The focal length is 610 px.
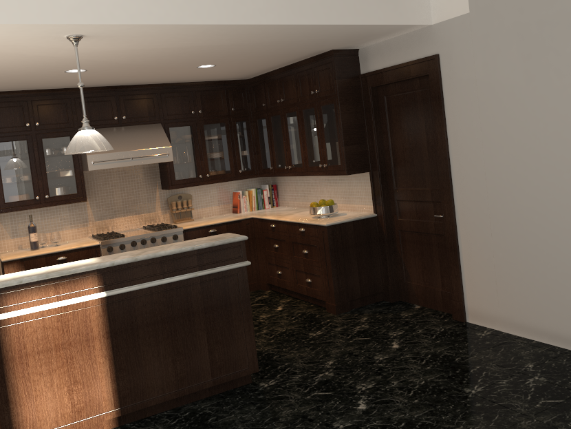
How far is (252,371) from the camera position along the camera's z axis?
4.49 meters

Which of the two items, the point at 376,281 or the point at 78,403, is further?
the point at 376,281

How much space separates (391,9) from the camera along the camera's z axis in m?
4.86

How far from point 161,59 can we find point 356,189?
2.42m

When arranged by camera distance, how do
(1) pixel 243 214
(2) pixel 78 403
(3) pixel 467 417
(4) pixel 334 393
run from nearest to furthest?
(3) pixel 467 417, (2) pixel 78 403, (4) pixel 334 393, (1) pixel 243 214

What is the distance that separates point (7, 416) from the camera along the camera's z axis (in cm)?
375

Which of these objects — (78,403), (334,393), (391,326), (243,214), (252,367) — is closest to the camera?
(78,403)

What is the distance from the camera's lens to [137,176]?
7.35m

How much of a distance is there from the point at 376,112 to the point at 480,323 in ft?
7.35

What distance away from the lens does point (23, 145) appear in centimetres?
647

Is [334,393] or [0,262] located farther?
[0,262]

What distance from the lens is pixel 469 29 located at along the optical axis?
4.72m

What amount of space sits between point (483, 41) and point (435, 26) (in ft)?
1.89

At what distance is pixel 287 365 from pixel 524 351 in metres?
1.78

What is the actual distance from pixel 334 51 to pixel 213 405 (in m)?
3.48

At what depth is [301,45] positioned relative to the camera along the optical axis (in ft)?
17.9

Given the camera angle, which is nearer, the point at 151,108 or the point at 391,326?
the point at 391,326

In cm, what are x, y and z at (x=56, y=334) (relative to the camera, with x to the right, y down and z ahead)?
(-141, 73, 385)

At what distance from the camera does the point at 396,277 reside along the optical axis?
6213 millimetres

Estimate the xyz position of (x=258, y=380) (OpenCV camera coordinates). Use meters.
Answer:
(-0.20, 1.22, 4.61)

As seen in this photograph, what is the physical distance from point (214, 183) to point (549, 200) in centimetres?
422

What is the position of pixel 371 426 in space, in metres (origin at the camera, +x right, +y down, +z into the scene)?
(0.51, 1.25, 3.67)

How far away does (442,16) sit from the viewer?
4.95 meters
